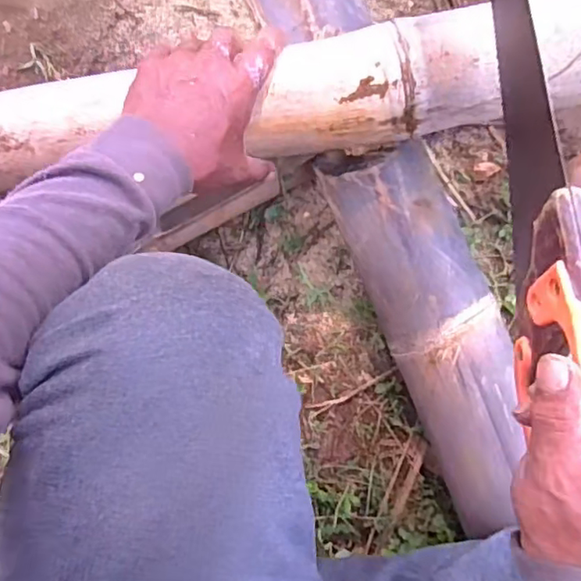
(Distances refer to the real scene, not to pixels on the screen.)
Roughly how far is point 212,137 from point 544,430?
0.280 meters

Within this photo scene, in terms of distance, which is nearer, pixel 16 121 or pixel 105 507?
pixel 105 507

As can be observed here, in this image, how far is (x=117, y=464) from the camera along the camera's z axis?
0.870 ft

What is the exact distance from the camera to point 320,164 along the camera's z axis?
0.545 m

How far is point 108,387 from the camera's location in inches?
10.33

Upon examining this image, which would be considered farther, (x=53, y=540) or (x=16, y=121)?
(x=16, y=121)

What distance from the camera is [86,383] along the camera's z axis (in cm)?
27.0

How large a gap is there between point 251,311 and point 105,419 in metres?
0.090

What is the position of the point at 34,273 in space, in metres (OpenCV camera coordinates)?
(-0.145, -0.009, 0.311)

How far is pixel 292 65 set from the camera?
43.7cm

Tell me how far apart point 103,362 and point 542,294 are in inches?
9.41

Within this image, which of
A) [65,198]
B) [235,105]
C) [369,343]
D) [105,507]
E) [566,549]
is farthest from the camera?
[369,343]

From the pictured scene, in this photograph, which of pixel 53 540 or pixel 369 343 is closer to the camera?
pixel 53 540

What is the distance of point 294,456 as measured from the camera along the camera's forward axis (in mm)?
350

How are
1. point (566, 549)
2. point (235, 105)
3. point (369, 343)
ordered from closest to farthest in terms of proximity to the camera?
point (566, 549) < point (235, 105) < point (369, 343)

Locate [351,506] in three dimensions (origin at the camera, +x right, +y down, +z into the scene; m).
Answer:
(0.060, 0.222, 0.587)

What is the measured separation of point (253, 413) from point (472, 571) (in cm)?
27.5

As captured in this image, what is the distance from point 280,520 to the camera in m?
0.347

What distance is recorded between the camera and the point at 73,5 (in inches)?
27.25

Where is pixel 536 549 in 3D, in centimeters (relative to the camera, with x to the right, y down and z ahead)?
(12.9, 13.9, 31.6)

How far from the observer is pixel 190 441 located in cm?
27.1

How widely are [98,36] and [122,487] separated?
0.602 meters

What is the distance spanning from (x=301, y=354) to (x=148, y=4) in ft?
1.500
